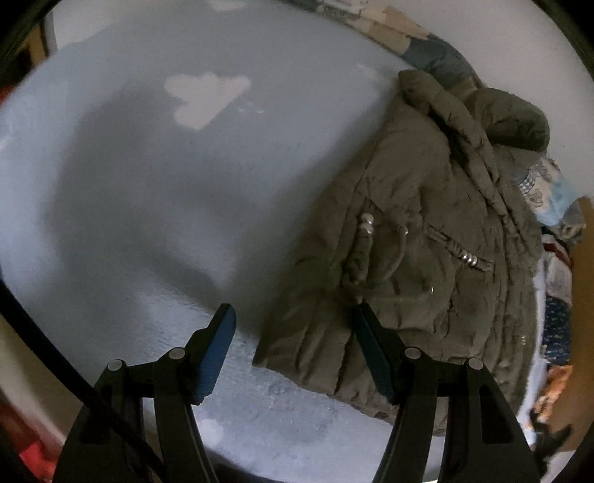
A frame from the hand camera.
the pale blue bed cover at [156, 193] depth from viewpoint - 148 mm
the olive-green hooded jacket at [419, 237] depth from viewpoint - 161 mm
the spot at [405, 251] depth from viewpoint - 149 mm
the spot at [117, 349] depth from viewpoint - 111 mm
